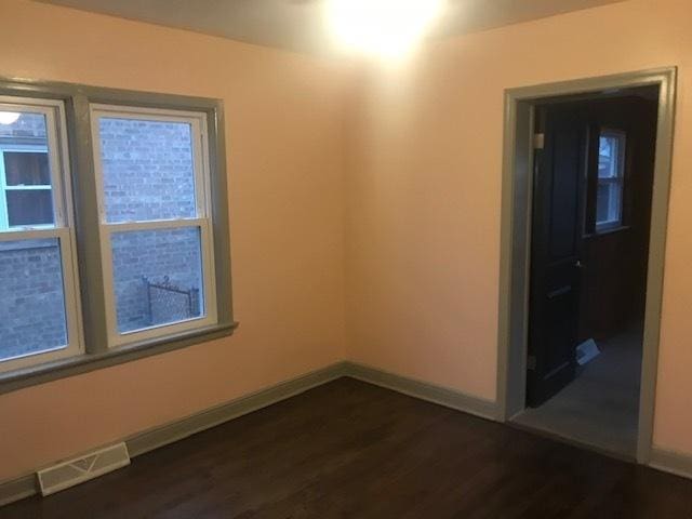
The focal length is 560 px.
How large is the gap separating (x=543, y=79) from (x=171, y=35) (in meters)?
2.12

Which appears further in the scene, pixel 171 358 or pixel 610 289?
pixel 610 289

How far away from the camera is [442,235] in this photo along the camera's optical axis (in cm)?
375

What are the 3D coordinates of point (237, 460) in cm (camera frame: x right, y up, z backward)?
(-62, -114, -318)

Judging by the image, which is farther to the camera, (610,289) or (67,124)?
(610,289)

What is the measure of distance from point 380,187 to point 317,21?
4.32 ft

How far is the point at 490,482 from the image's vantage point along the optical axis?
291 cm

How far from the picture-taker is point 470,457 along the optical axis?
317cm

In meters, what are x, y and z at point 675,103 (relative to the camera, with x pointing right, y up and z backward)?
(1.60, 0.76, -2.73)

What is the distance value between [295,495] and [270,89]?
8.25 feet

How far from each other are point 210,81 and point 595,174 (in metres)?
3.25

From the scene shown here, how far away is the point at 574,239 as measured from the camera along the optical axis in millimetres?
4043

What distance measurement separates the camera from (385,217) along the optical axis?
4086 mm

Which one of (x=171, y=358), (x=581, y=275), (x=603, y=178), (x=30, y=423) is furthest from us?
(x=603, y=178)

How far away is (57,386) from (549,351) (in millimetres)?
3090

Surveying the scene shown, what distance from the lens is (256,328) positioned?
386cm

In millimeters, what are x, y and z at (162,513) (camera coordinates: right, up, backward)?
(-881, -1219, -2703)

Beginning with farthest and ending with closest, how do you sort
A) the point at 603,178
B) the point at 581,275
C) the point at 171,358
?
the point at 603,178 → the point at 581,275 → the point at 171,358

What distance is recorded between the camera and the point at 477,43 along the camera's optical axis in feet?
11.2

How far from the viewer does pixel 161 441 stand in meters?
3.37

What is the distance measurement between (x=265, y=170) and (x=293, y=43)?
83 centimetres

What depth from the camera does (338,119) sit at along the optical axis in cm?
421

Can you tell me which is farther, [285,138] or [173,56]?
[285,138]
